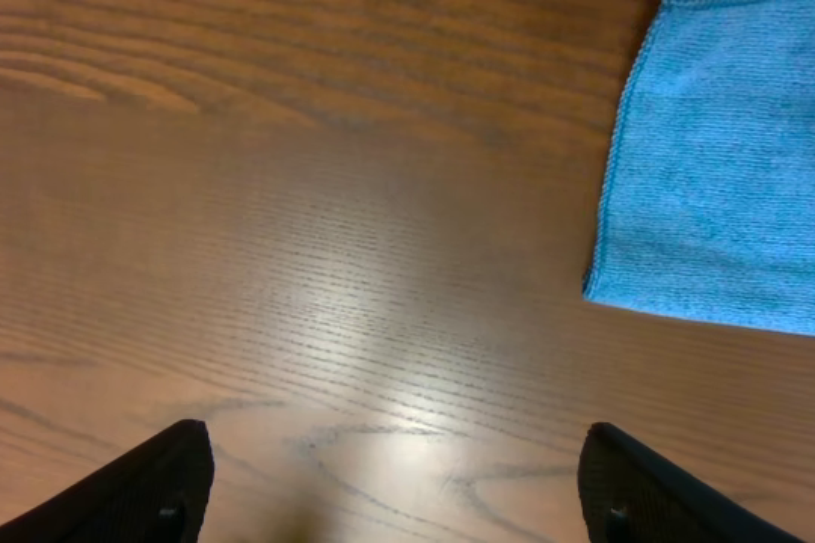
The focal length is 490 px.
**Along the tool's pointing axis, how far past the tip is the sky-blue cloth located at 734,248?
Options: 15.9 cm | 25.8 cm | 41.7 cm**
15.9 cm

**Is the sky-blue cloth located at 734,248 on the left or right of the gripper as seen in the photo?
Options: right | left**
right

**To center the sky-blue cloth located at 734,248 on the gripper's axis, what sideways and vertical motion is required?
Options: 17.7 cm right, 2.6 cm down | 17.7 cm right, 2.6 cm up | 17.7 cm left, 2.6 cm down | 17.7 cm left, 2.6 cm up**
17.7 cm right, 2.6 cm down

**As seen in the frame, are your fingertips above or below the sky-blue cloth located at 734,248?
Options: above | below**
below

